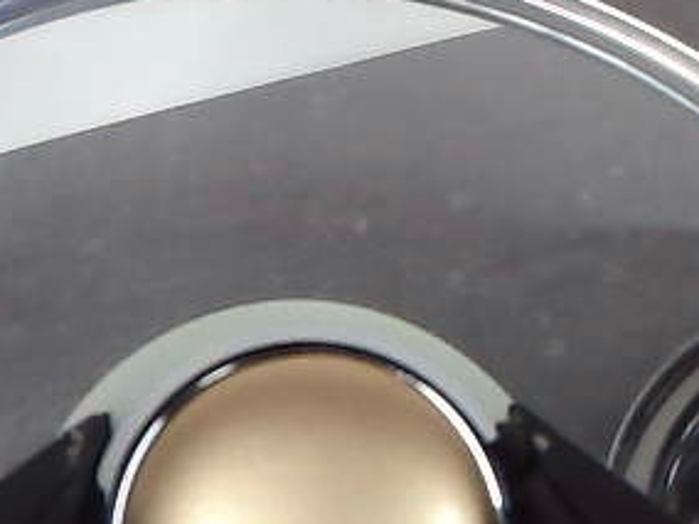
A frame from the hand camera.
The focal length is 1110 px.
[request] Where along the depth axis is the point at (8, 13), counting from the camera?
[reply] 17 centimetres.
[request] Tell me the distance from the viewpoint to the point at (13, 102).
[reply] 84 centimetres.
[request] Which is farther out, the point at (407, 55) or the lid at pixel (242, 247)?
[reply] The point at (407, 55).
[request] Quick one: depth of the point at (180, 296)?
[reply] 72 centimetres.
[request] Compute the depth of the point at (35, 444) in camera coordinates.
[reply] 65 centimetres.
